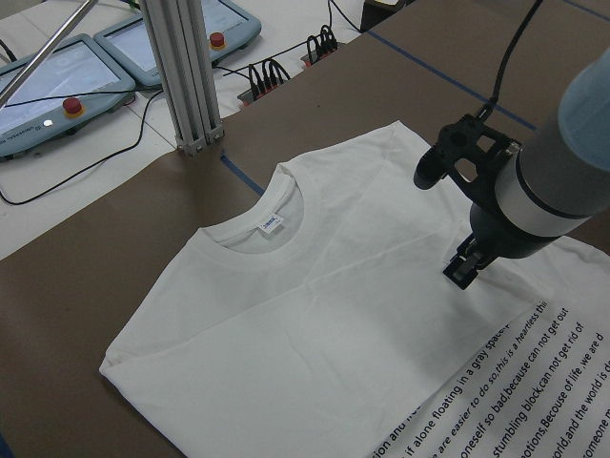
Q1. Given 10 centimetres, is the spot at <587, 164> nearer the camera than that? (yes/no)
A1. no

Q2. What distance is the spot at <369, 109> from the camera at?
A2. 71.7 centimetres

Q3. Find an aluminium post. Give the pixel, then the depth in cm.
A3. <185, 77>, 55.4 centimetres

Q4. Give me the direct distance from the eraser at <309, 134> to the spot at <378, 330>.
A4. I can't see the eraser here.

